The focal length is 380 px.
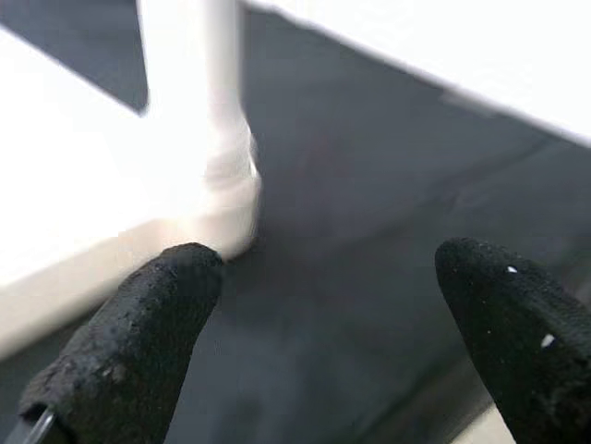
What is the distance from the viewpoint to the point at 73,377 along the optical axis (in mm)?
55

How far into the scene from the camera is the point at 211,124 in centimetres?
16.4

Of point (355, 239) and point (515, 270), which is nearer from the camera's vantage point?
point (515, 270)

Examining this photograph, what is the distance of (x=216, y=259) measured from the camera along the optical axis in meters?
0.099

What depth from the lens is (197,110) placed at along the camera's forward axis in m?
0.160

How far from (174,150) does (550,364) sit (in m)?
0.156

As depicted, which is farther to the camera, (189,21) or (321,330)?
(321,330)

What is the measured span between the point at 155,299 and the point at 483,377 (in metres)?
0.069

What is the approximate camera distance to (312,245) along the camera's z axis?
217 millimetres

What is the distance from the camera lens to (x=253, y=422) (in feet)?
0.471

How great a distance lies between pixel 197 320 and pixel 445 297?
6.2 centimetres

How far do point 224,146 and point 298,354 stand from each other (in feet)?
0.324

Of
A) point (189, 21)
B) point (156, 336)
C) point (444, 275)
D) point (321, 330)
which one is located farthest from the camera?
point (321, 330)

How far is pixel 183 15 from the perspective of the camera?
139 mm

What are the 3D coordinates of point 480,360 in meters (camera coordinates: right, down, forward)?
(0.039, 0.029, 0.081)

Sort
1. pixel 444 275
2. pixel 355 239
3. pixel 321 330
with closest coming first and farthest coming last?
1. pixel 444 275
2. pixel 321 330
3. pixel 355 239

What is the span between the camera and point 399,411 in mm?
157

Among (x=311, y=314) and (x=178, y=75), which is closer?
(x=178, y=75)

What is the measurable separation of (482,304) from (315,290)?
0.119m

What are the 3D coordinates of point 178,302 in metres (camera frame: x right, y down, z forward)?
(-0.025, 0.016, 0.076)

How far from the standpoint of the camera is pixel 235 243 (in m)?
0.204

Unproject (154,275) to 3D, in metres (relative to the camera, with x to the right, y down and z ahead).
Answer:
(-0.029, 0.010, 0.076)

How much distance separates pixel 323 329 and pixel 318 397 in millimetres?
31
